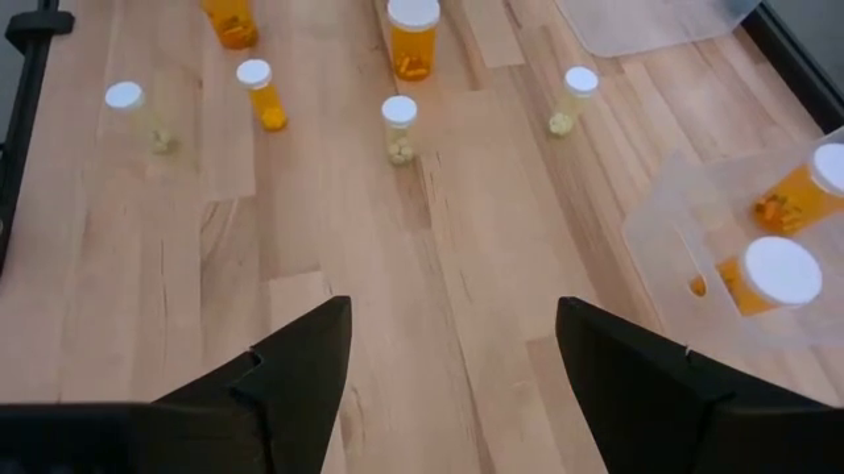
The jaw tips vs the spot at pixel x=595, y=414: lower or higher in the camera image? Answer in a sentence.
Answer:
In the camera image, the jaw tips appear higher than the spot at pixel x=595, y=414.
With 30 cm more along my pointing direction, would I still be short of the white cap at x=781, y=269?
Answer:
no
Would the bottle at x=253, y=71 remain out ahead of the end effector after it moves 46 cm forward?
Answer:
no
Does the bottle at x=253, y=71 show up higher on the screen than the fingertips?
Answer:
Yes.
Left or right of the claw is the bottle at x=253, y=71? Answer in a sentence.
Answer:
In this image, the bottle at x=253, y=71 sits on the gripper's left.
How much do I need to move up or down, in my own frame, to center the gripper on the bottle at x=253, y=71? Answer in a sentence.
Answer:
In the eye-in-hand camera, the up/down gap between the gripper's aim and the bottle at x=253, y=71 is 6.3 cm up.
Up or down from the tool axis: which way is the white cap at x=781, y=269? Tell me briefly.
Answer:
Shift down.
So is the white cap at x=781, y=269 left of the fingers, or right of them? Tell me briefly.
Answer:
The white cap at x=781, y=269 lies to the gripper's right.
